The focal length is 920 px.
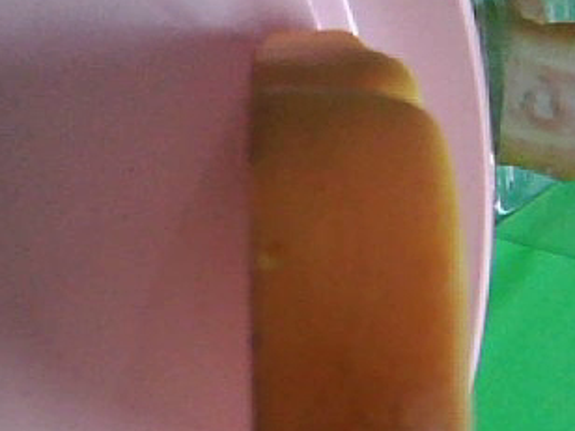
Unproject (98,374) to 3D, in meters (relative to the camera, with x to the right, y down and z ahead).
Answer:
(-0.034, 0.029, 0.168)

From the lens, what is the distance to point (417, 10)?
197 mm

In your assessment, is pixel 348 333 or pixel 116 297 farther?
pixel 116 297

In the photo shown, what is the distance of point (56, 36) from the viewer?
0.155 meters

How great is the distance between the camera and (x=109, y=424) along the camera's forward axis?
0.562ft

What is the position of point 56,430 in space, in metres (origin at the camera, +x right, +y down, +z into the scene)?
(-0.040, 0.038, 0.163)

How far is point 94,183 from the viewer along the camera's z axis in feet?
0.535

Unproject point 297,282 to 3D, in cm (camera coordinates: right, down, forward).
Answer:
(0.1, 0.5, 7.1)

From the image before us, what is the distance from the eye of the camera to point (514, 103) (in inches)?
10.11

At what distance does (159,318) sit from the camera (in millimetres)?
177

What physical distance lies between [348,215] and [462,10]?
13.6cm

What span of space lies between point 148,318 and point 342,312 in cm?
10.9

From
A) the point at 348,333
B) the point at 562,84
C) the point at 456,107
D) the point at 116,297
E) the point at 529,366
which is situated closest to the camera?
the point at 348,333

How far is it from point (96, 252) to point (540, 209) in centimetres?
14.6

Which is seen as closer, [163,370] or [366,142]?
[366,142]

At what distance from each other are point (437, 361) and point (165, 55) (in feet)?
0.371

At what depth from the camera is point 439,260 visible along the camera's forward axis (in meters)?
0.073

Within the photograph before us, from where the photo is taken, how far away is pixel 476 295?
8.55 inches

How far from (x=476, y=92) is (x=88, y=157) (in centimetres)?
9.2

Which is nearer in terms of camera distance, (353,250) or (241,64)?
(353,250)

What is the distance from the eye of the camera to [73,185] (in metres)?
0.160

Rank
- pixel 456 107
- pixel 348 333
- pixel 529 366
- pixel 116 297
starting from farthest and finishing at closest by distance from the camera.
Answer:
pixel 529 366
pixel 456 107
pixel 116 297
pixel 348 333
